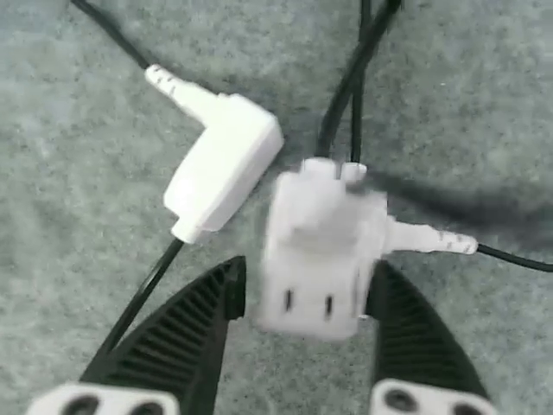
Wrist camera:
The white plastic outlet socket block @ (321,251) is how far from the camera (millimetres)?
122 mm

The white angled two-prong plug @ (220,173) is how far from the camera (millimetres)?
141 mm

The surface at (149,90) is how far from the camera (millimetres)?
168 mm

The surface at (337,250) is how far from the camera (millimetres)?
121 mm

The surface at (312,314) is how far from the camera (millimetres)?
122 mm

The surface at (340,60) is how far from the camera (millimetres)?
167 mm

